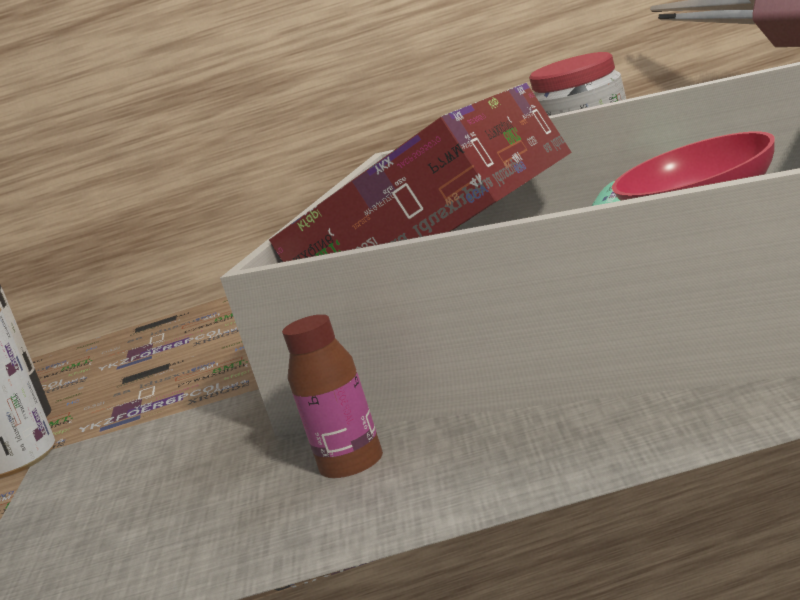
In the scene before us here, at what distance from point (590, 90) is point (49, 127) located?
1.898 ft

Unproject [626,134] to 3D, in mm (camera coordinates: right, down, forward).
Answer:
(183, -133, 987)

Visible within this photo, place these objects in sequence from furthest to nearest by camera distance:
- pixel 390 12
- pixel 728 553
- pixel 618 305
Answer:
pixel 728 553 > pixel 390 12 > pixel 618 305

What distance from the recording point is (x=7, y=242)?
4.298 ft

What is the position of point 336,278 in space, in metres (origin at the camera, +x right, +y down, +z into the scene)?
(-0.041, -0.014, 0.788)

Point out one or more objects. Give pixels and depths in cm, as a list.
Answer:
- box (433,178): 80.4 cm

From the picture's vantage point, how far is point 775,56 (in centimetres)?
136.8

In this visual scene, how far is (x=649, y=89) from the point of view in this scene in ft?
4.46

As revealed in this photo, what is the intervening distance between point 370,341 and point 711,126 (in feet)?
1.15

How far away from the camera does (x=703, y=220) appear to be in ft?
2.28

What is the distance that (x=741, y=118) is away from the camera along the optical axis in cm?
95.2

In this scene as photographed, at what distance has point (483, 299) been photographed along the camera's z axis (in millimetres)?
759

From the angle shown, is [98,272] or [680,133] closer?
[680,133]

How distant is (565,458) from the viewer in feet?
2.29

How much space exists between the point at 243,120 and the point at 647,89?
0.45 meters

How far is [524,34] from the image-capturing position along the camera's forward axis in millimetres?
1324

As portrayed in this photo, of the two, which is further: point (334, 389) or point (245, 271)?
point (245, 271)

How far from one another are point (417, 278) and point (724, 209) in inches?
7.61
